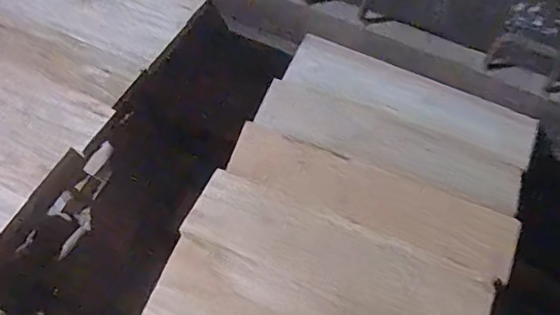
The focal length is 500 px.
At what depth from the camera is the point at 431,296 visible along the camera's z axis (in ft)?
2.10

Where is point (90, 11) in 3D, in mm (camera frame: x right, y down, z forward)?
(-329, -252, 909)

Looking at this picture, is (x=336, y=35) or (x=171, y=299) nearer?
(x=171, y=299)

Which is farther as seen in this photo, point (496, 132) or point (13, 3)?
point (13, 3)

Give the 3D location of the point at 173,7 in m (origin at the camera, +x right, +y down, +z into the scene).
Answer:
(-0.189, -0.267, 0.923)

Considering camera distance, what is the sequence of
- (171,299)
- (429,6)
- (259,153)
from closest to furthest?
(171,299), (259,153), (429,6)

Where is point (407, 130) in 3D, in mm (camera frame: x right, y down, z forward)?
(202, -43, 787)

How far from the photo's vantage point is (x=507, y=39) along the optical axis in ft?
2.59

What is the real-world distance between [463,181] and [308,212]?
246 mm

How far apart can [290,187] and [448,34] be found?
37.4cm

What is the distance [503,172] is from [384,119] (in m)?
0.20

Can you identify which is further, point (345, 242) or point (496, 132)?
point (496, 132)

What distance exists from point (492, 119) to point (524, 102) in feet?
0.19

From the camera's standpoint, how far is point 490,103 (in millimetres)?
817

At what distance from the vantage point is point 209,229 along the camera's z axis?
666 millimetres

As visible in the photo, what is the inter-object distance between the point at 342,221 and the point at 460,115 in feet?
0.91

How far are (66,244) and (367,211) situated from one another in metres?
0.83

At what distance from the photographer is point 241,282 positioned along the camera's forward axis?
644mm

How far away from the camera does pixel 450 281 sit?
650 mm

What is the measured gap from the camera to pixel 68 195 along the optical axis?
1.32 metres

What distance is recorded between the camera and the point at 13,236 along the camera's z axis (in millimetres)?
681

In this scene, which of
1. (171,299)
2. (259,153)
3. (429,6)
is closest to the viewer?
(171,299)

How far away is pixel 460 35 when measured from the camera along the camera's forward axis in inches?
32.12
